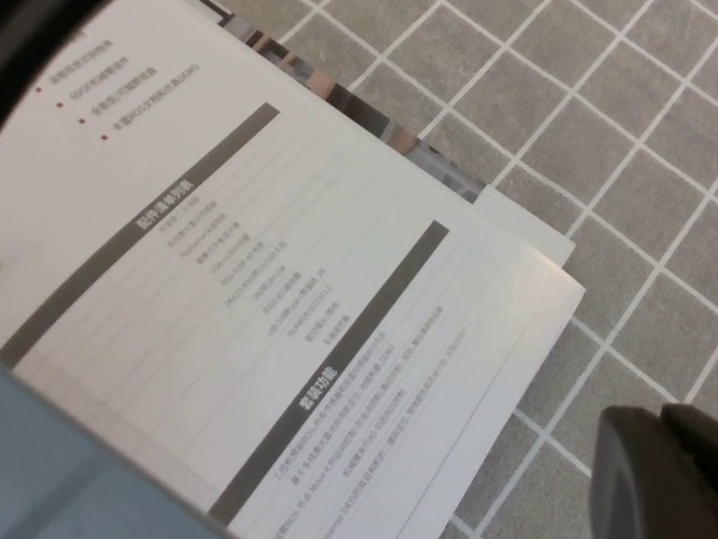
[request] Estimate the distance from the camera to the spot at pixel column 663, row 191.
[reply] Roughly 38.5 cm from the viewpoint.
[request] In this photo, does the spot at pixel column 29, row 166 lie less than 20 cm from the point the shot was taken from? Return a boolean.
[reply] False
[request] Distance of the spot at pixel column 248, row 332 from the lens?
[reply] The camera is 30.6 cm from the spot at pixel column 248, row 332.
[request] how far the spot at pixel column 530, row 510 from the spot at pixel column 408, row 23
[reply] The distance is about 26.0 cm.
